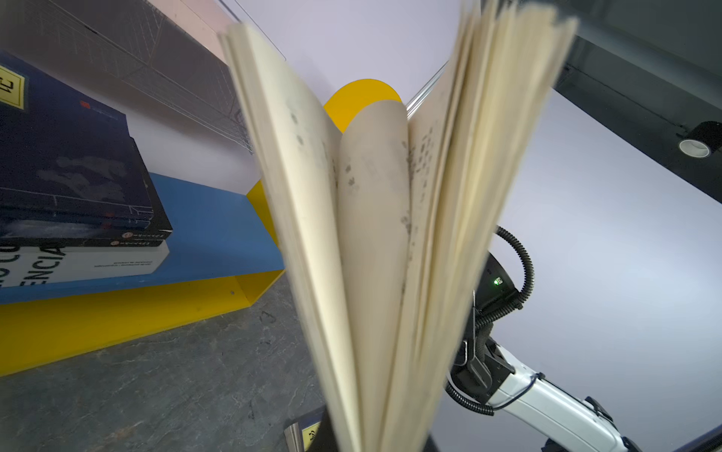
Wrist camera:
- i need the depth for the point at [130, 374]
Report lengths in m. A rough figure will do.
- It's roughly 0.35 metres from the lens.
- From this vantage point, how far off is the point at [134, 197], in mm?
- 255 millimetres from the camera.
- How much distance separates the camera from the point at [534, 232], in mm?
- I'd say 705 millimetres.
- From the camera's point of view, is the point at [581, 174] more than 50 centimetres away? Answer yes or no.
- yes
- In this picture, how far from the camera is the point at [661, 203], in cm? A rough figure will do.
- Around 62 centimetres.
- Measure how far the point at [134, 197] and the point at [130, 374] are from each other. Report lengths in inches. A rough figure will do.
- Around 10 inches.
